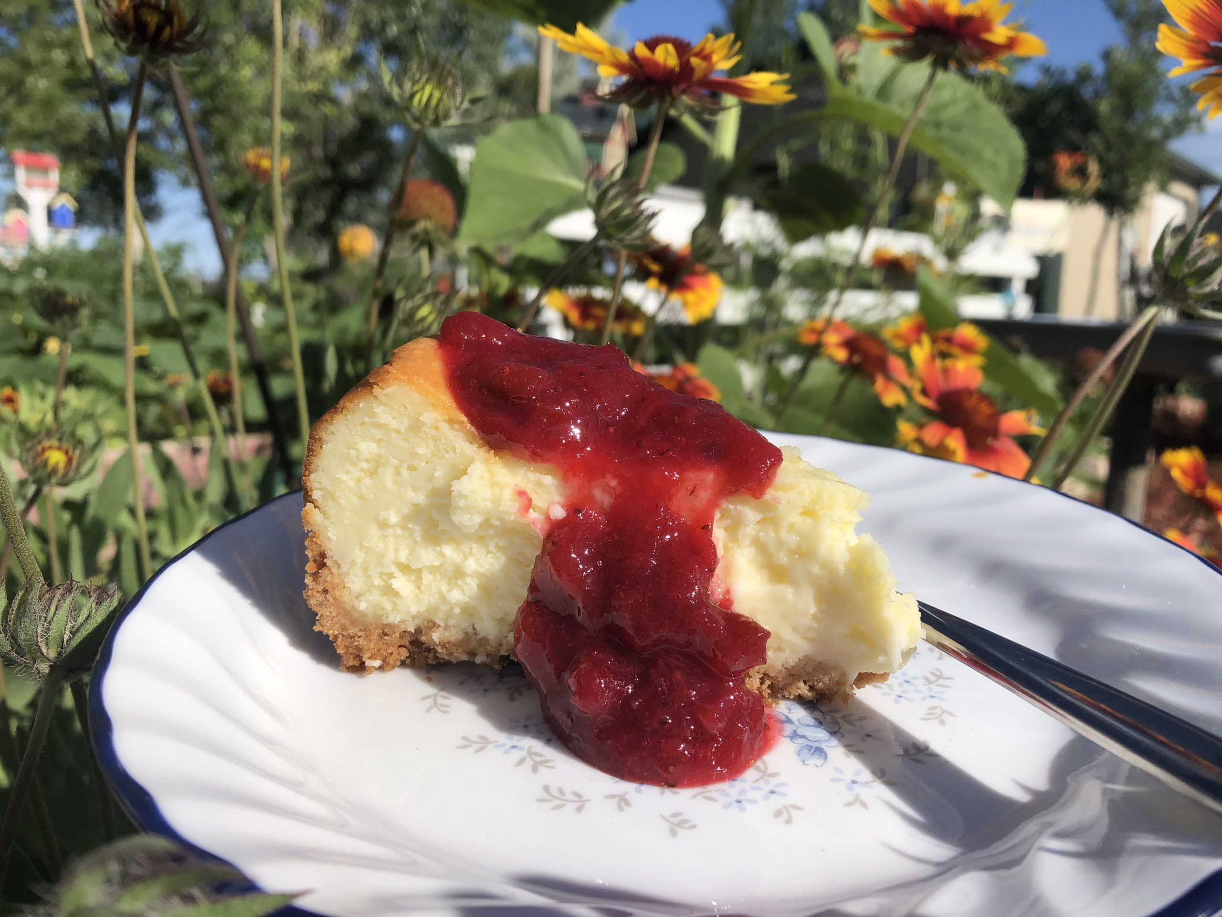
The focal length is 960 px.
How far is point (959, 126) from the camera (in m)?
0.290
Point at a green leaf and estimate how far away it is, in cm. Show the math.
Pixel: (941, 122)
Endpoints: (858, 71), (1024, 171)
Span in pixels = √((1024 − 858)² + (171 − 71)²) = 194 px
True span ≈ 5.8 cm
Depth = focal length × true span / span in pixels = 960 × 5.8 / 194 = 28.7 cm
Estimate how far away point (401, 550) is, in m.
0.182
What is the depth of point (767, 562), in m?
0.179
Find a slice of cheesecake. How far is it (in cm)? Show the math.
Pixel: (492, 515)
Endpoints: (307, 500), (913, 608)
Span in pixels = √((913 − 307)² + (608 − 500)²) = 616 px
True span ≈ 11.4 cm
Depth = focal length × true span / span in pixels = 960 × 11.4 / 616 = 17.8 cm
